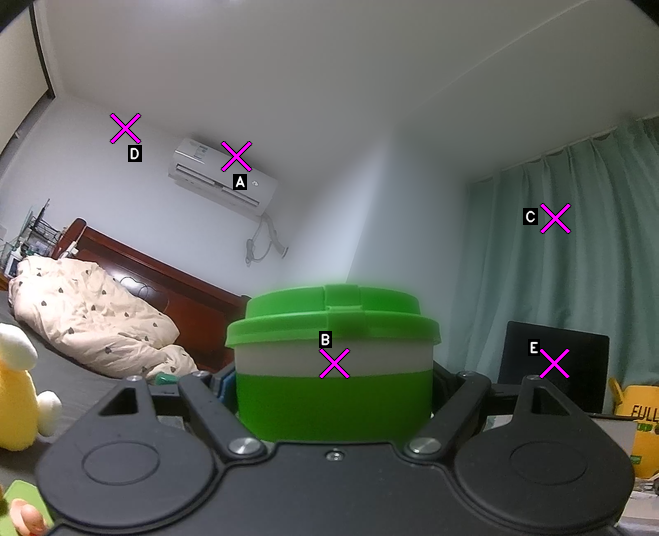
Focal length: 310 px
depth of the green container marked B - 0.091 m.
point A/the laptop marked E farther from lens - Point A.
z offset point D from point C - 0.703 m.
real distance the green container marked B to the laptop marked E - 0.711 m.
